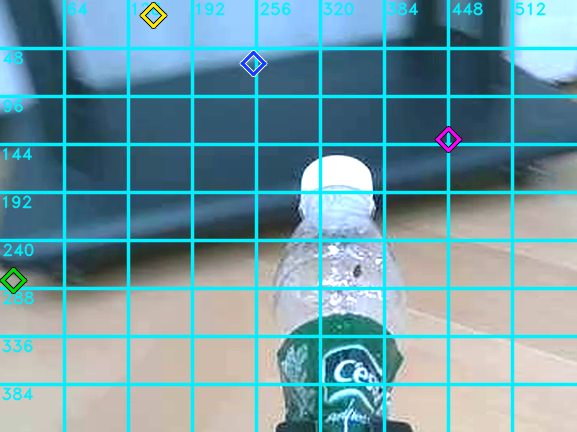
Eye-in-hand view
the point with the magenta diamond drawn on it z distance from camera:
74 cm.
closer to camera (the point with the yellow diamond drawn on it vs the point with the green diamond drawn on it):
The point with the green diamond drawn on it.
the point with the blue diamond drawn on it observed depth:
103 cm.
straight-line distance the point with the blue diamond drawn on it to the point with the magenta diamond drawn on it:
40 cm.
